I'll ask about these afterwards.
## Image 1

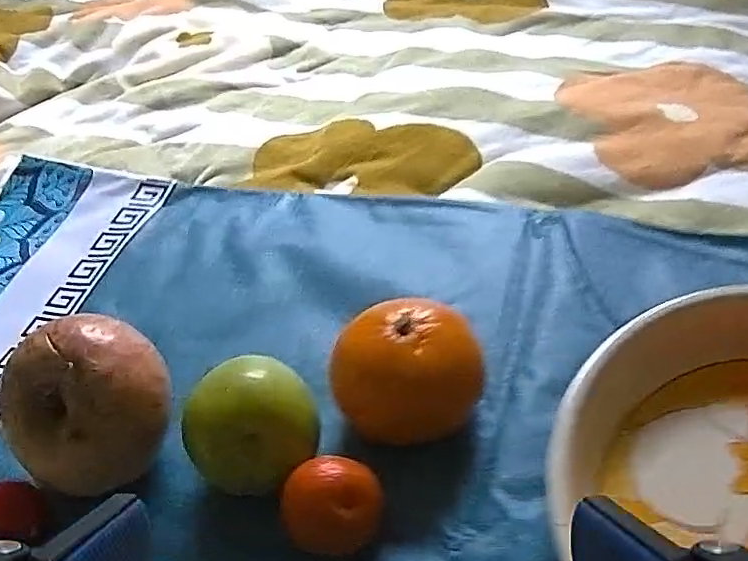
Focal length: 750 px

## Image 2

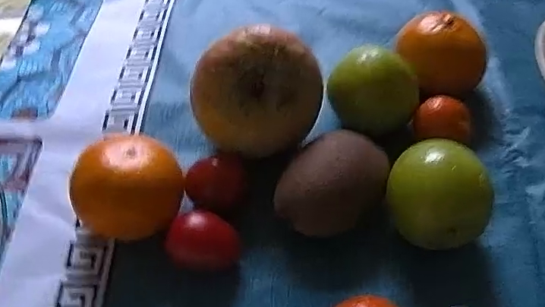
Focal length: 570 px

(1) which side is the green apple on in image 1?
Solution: Left
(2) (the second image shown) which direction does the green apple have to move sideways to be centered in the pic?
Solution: Left
